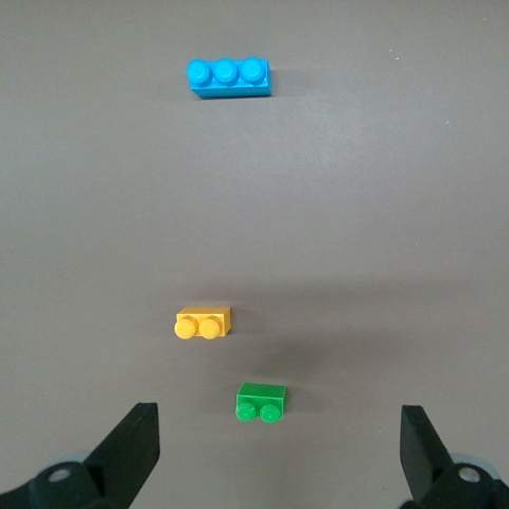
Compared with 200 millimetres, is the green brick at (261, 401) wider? no
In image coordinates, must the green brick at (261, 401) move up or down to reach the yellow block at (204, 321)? up
